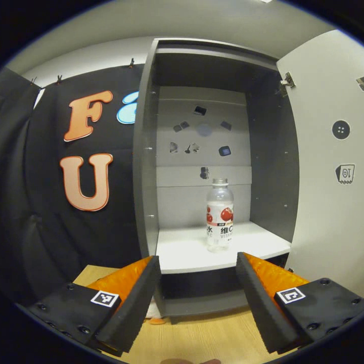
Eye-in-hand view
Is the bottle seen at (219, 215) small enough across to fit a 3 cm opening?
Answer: no
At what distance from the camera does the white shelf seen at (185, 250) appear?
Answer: Depth: 39.0 cm.
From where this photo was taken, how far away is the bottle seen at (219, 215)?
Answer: 35.9 cm or so.
